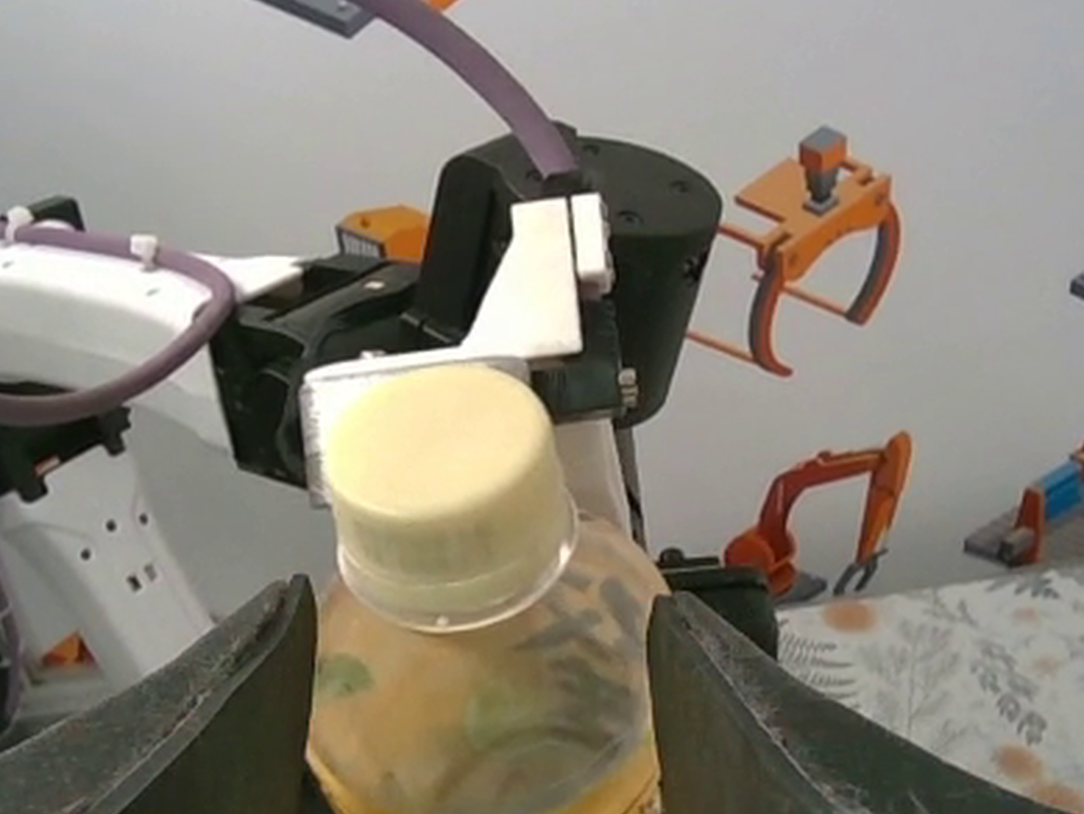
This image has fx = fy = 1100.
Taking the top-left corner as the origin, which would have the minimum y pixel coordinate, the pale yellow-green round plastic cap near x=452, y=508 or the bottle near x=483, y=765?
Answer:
the pale yellow-green round plastic cap
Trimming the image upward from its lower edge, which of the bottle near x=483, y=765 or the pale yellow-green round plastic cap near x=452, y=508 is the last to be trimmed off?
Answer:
the pale yellow-green round plastic cap
